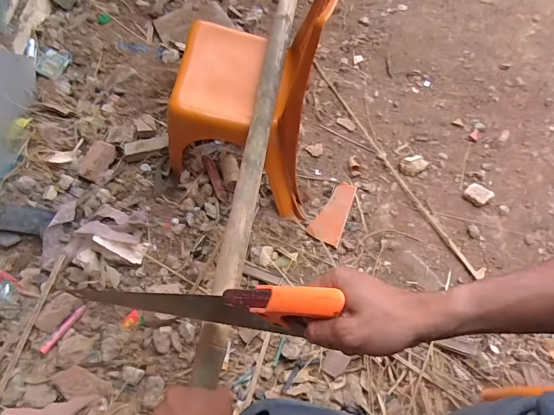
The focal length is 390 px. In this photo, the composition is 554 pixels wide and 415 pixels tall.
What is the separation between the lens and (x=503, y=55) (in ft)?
3.54

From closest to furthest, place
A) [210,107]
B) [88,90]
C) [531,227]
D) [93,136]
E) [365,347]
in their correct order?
[365,347] < [210,107] < [531,227] < [93,136] < [88,90]

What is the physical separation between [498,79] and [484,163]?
295 mm

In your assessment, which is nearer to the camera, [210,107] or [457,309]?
[457,309]

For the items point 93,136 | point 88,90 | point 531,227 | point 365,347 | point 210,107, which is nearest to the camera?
point 365,347

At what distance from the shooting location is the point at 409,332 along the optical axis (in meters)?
0.34

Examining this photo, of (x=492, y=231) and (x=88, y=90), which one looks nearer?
(x=492, y=231)

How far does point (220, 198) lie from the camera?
83.1 cm

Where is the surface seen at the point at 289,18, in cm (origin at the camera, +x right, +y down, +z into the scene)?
(2.5, -38.0, 78.2)

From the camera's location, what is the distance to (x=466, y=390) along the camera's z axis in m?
0.63

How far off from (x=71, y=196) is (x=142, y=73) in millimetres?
385

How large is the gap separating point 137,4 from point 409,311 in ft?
3.93

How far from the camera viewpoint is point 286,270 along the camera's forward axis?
0.76 m

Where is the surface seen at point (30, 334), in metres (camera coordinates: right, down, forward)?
(-0.420, 0.218, 0.664)

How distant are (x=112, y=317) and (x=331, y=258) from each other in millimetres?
428

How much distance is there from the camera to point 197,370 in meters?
0.51

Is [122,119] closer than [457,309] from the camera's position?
No

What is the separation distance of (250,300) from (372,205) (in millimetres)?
495

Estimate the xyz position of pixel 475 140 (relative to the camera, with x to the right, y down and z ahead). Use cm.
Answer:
(47.1, -16.0, 92.6)

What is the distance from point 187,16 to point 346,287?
105.1cm

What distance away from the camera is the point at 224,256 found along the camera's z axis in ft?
1.90

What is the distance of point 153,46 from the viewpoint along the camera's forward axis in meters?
1.11

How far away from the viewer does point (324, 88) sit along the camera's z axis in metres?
1.00
